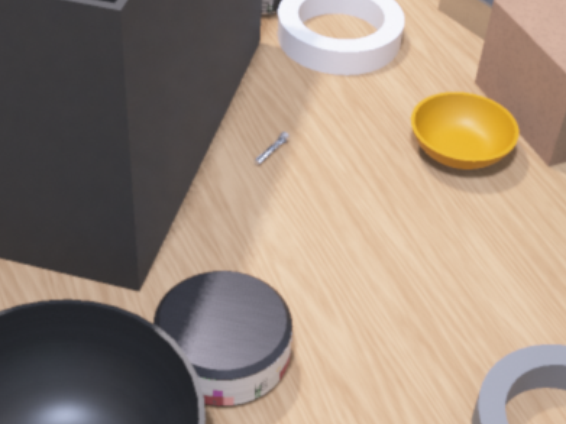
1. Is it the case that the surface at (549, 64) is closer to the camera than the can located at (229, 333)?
No
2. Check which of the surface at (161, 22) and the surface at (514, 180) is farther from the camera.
The surface at (514, 180)
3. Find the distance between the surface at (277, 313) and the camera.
61.6 centimetres
